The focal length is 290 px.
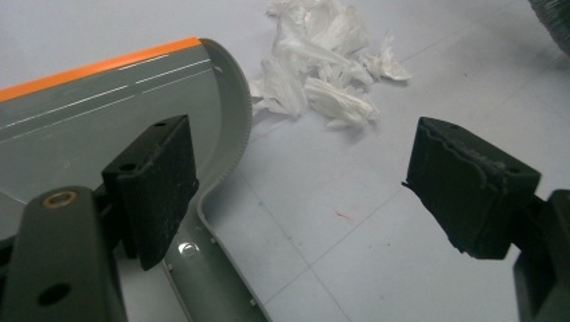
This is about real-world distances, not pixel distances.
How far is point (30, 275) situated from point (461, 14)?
0.448 meters

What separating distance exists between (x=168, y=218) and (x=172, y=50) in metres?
0.194

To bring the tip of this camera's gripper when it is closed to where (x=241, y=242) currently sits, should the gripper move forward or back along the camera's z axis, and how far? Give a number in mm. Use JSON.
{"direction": "forward", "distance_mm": 68}

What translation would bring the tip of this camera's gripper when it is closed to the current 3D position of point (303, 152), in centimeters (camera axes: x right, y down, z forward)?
(0.8, -0.2, 10.7)

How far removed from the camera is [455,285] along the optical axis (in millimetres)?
187

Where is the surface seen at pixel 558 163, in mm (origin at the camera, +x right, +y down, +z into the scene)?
(244, 2, 259)

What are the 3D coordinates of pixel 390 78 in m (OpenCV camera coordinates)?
(0.097, -0.076, 0.268)

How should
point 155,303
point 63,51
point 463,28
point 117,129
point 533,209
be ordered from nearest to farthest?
1. point 533,209
2. point 155,303
3. point 117,129
4. point 63,51
5. point 463,28

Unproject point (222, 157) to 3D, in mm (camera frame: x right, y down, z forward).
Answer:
(-41, -2, 193)

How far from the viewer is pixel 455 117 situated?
263mm

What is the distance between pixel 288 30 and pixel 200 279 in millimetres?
183

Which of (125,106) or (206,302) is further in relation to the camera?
(125,106)

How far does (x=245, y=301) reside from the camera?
15.8cm

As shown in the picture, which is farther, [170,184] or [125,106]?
[125,106]

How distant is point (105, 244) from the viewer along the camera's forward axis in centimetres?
6.2

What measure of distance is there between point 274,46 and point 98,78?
13.2 cm

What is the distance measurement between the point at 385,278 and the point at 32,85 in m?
0.268

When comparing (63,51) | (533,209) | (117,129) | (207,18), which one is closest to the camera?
(533,209)

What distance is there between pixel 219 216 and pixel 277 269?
0.047m

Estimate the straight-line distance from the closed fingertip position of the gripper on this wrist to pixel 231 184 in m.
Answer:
0.096

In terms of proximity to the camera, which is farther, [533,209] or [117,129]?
[117,129]

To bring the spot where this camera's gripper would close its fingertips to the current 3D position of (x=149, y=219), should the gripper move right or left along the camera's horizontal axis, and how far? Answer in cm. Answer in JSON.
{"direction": "left", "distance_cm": 3.9}

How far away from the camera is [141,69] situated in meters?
0.224

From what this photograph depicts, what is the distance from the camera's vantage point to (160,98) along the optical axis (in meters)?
0.214

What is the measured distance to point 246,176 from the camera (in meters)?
0.197

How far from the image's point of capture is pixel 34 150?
0.586ft

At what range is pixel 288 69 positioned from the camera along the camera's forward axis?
0.721 ft
